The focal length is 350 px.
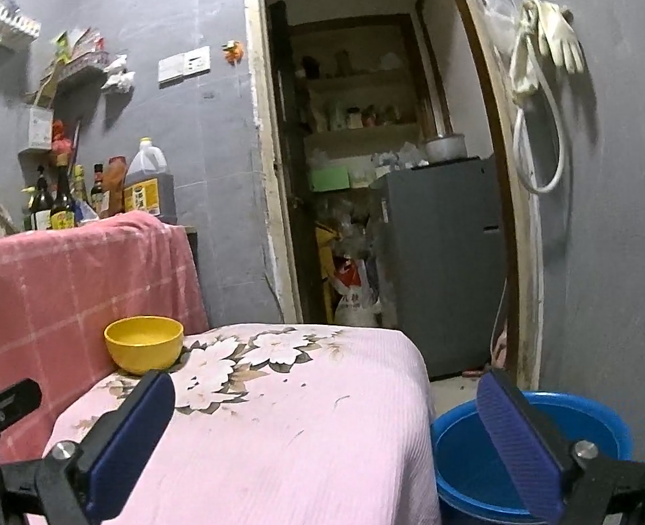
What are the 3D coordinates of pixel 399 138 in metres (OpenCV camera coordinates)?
(0.489, -0.792, 2.117)

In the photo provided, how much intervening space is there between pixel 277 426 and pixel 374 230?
141.6cm

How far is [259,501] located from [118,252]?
50.5 centimetres

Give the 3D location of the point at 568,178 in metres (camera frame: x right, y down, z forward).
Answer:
(0.680, -0.238, 0.786)

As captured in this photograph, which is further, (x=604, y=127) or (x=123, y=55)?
(x=123, y=55)

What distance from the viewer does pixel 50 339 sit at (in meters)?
0.370

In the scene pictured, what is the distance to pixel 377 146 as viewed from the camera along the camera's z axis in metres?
2.158

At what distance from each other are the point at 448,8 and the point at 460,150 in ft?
2.677

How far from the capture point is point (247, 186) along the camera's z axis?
0.916 m

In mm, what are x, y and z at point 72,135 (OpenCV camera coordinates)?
(-842, -435, 916)

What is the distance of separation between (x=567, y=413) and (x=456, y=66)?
168.9 centimetres

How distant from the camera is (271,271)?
36.93 inches

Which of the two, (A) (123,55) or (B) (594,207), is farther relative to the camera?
(A) (123,55)

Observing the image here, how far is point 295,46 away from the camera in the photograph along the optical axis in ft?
6.769

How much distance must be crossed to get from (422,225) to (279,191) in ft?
1.883

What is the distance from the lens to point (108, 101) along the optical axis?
90.6cm

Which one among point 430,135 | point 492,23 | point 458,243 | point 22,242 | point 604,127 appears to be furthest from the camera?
point 430,135

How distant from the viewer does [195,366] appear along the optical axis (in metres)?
0.512

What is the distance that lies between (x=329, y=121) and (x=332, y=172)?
368 millimetres

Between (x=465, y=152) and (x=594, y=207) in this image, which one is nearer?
(x=594, y=207)

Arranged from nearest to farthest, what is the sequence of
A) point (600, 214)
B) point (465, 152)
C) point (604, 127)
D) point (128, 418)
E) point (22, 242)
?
point (128, 418)
point (22, 242)
point (604, 127)
point (600, 214)
point (465, 152)

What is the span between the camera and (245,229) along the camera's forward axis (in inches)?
36.52

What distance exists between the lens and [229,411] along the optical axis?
0.364 m
